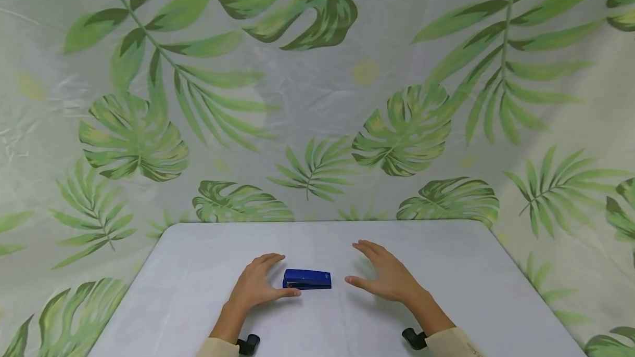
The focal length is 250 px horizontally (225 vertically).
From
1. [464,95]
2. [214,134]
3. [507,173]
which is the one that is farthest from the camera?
[507,173]

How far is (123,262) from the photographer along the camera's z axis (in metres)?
0.587

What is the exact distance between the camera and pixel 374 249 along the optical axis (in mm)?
566

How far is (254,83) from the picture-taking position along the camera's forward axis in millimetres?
489

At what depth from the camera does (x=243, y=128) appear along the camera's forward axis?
1.837 feet

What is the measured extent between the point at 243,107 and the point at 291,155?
0.531 feet

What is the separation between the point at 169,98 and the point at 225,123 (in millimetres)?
121

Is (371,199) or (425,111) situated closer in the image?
(425,111)

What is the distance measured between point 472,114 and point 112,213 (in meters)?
0.832

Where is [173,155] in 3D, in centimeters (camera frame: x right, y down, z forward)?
(-35.8, -6.4, 61.4)

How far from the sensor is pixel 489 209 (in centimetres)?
77.0

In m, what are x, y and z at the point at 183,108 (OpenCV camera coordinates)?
(-0.292, -0.169, 0.539)

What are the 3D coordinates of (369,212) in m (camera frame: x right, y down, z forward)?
(0.158, 0.119, 0.784)

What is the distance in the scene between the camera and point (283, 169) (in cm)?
63.5

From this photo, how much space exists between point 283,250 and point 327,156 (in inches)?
12.77

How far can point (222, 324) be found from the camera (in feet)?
1.497

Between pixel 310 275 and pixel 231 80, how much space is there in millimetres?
508

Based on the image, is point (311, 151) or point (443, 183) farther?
point (443, 183)

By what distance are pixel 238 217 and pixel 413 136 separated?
55.6 cm

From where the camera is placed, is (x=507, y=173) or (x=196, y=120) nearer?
(x=196, y=120)

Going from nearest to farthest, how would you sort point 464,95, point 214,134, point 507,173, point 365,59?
point 365,59 → point 464,95 → point 214,134 → point 507,173

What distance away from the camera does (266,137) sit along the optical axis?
1.881ft

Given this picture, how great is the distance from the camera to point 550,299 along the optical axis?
59.7cm
